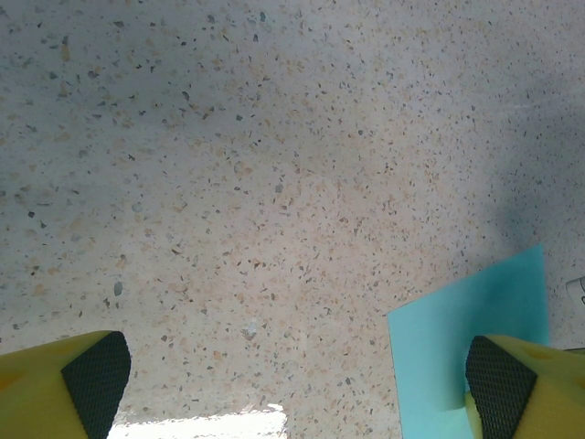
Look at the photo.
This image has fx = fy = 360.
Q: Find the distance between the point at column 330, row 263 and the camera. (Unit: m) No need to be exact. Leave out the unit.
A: 0.20
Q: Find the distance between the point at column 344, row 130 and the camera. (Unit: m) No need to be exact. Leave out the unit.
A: 0.20
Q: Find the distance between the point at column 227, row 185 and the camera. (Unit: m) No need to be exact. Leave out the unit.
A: 0.17
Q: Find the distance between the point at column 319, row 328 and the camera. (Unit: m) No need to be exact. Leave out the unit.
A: 0.19
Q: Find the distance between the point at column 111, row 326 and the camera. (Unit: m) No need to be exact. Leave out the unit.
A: 0.14
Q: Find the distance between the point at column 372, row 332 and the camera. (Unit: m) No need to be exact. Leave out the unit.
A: 0.21
